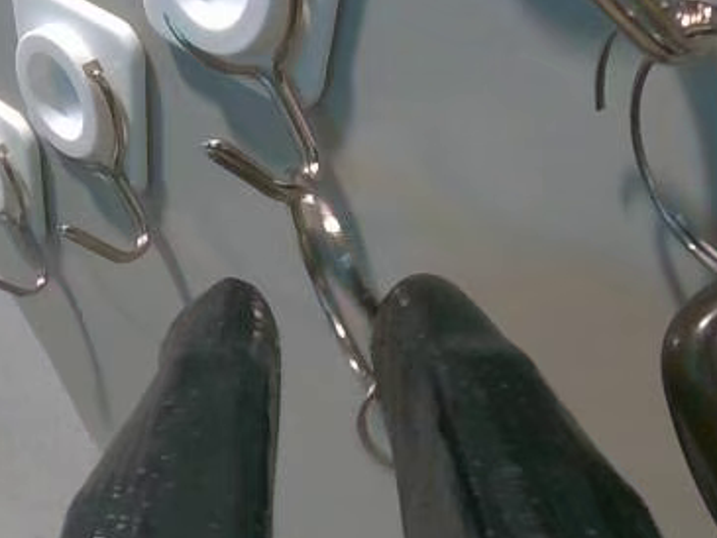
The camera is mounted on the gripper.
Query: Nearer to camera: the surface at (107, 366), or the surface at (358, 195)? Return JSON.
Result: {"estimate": "surface at (358, 195)"}
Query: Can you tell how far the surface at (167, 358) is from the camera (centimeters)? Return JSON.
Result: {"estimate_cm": 8.2}
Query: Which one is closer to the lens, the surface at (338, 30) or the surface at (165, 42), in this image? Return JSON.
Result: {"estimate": "surface at (338, 30)"}
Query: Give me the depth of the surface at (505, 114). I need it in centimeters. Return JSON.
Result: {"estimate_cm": 10.9}
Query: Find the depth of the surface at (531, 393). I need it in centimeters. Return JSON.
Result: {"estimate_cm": 7.5}
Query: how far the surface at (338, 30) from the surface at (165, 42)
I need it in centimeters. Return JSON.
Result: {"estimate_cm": 4.0}
